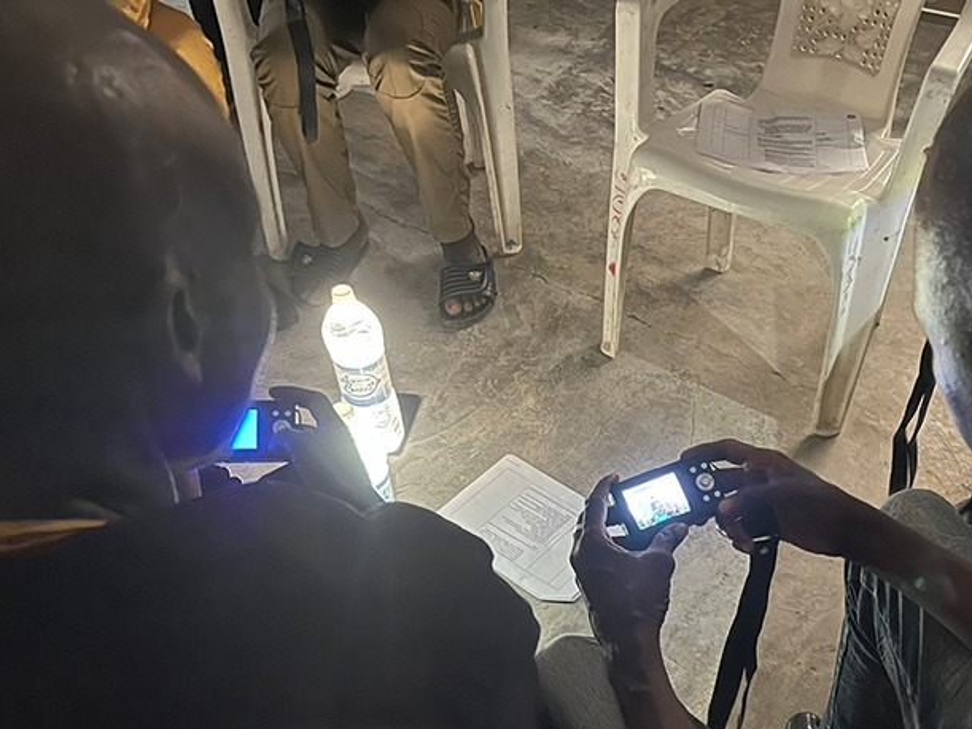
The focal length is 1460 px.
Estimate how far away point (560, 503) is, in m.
2.303
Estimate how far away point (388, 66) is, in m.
2.520
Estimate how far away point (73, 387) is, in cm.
112.7
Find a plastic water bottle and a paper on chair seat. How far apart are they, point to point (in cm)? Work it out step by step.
Plastic water bottle: at (363, 370), depth ~ 223.0 cm
Paper on chair seat: at (781, 139), depth ~ 236.1 cm
Gap in the image plane ~ 75.3 cm
Depth gap = 236.1 - 223.0 = 13.1 cm
Total distance = sqrt(gap in the image plane**2 + depth gap**2) = sqrt(75.3**2 + 13.1**2) = 76.4 cm
